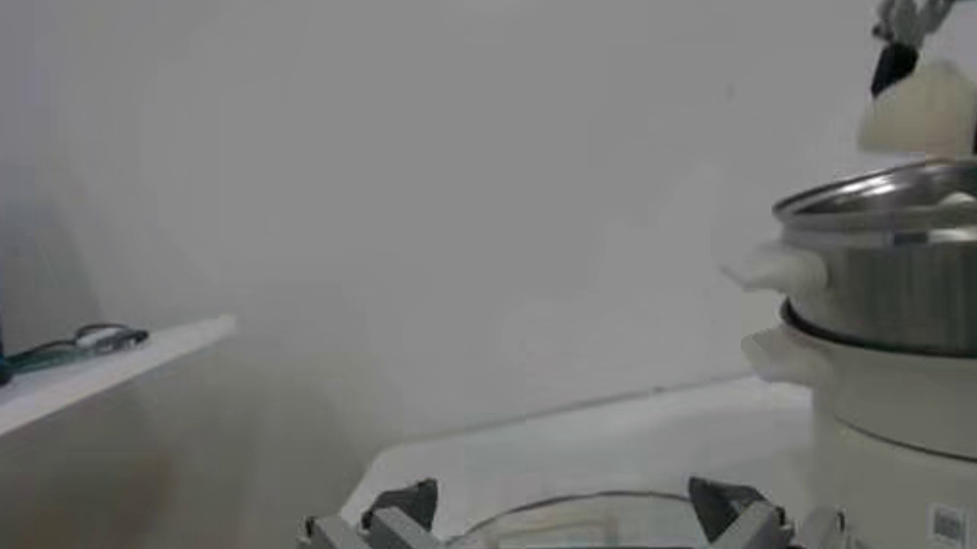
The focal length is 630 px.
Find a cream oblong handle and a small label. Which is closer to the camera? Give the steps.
Cream oblong handle: at (787, 361), depth ≈ 39.5 cm
Small label: at (945, 519), depth ≈ 33.0 cm
Depths: 33.0 < 39.5
Closer to the camera: small label
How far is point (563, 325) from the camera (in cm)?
75.3
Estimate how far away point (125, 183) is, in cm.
76.0
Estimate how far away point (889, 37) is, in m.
0.394
